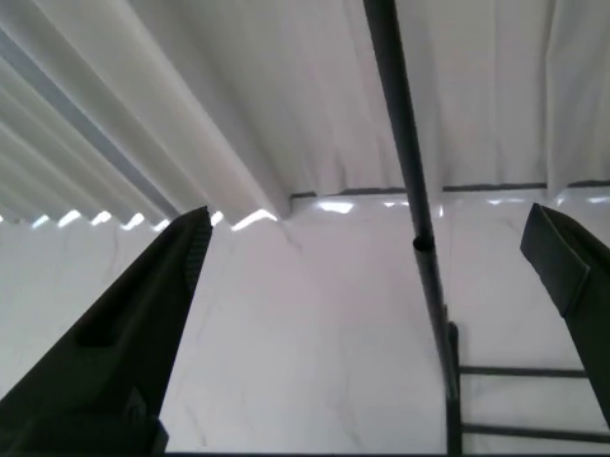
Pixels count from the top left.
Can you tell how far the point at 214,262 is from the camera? about 153.6 cm
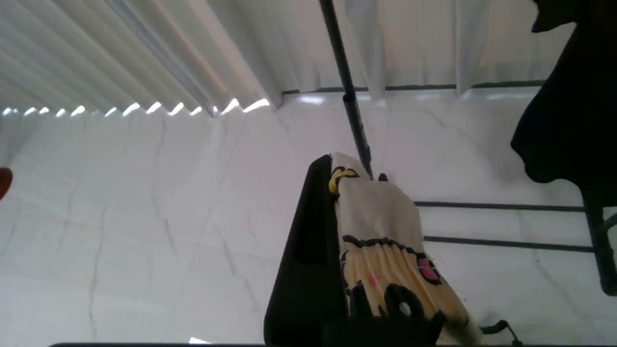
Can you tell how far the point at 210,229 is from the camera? about 148.0 cm
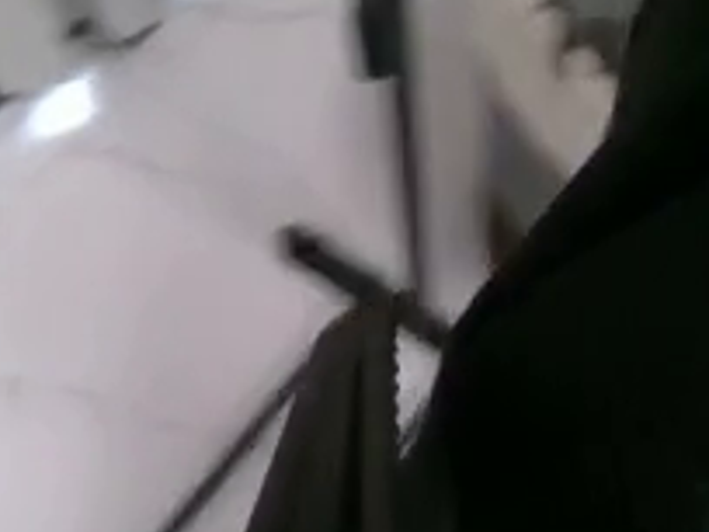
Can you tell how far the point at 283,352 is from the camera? about 127.7 cm
